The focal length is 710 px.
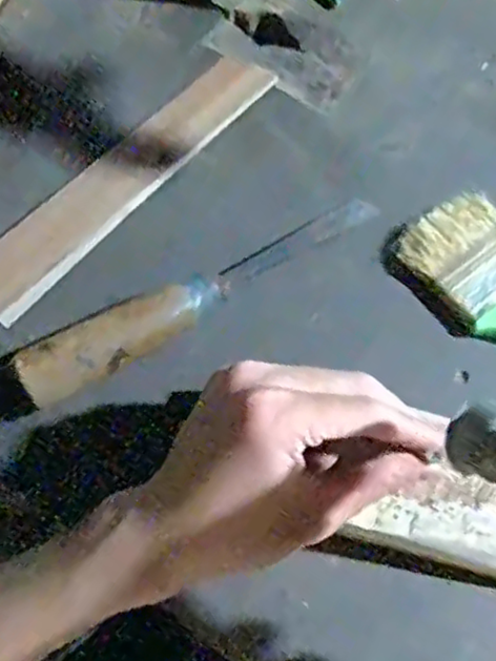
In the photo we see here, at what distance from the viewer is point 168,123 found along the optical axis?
0.447 meters

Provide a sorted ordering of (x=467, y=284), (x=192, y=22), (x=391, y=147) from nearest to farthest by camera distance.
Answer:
1. (x=467, y=284)
2. (x=391, y=147)
3. (x=192, y=22)

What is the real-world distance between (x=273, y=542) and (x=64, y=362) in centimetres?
14.6

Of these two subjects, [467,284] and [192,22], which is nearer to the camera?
[467,284]

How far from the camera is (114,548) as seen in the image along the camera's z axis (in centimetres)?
30.5

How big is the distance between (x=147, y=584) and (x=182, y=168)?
0.243 meters

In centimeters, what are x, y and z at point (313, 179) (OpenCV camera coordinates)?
(4.0, -9.0, 43.3)

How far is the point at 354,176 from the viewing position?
0.435m

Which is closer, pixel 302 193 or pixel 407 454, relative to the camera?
pixel 407 454

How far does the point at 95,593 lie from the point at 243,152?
268 millimetres

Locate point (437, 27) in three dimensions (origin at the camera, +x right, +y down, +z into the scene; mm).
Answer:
(125, -198, 478)

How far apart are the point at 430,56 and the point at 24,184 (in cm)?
27.4

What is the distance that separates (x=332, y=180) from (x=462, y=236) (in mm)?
85

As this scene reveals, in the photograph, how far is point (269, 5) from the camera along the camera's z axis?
0.500 metres

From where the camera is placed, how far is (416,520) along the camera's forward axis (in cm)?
32.1

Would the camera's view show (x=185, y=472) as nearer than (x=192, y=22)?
Yes

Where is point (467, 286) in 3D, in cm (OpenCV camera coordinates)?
(12.3, -2.4, 39.5)

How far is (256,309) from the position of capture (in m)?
0.398

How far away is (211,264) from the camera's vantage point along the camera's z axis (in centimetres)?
40.7

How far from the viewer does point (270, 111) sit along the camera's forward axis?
1.487 ft

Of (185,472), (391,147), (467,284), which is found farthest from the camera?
(391,147)

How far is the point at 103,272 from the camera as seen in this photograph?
0.407m

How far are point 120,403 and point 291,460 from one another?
0.463ft
